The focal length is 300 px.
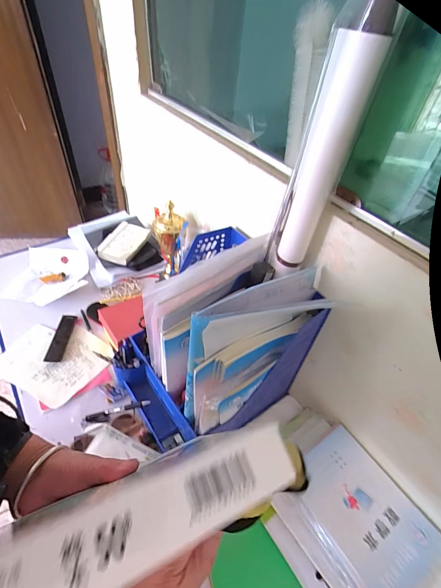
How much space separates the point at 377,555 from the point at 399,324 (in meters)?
0.34

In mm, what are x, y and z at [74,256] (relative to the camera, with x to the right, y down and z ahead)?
(-424, -109, 870)

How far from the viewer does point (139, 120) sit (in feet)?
2.68

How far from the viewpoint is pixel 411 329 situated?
0.39 metres

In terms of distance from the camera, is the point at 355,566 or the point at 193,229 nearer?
the point at 355,566

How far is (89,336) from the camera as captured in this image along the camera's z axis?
0.74 metres

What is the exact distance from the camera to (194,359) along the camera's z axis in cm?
42.0

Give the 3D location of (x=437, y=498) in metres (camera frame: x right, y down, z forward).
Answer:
(0.332, 0.313, 0.457)

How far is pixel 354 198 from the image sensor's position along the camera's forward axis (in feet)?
1.43

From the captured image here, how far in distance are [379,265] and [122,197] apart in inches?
37.77

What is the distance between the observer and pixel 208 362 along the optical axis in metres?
0.43

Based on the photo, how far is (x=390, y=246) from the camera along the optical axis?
1.244 feet

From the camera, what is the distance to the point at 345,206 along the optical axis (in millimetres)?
437

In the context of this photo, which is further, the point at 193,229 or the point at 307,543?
the point at 193,229

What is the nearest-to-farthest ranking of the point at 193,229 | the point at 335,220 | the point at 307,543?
the point at 335,220 < the point at 307,543 < the point at 193,229

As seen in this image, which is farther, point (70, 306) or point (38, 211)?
point (38, 211)

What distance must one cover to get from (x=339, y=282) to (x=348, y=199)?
0.12 meters

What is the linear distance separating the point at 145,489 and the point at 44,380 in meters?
0.62

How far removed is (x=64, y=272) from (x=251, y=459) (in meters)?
0.84

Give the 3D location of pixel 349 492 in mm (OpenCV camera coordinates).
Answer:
(211, 325, 491)

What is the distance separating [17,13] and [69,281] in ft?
3.16

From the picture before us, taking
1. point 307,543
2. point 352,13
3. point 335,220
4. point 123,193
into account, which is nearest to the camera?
point 352,13

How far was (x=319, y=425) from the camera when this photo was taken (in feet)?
1.90
